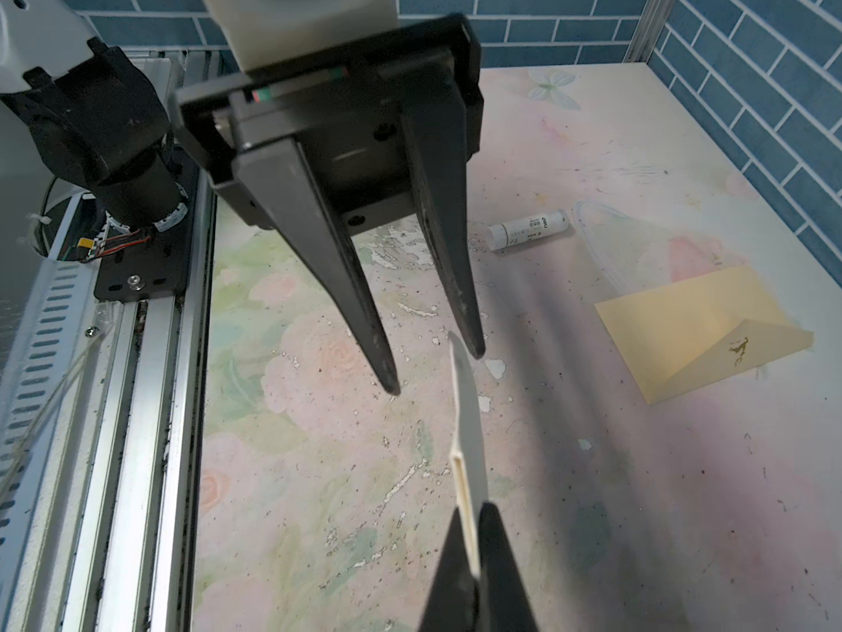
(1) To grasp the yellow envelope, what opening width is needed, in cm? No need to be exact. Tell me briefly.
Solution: Maybe 11 cm.
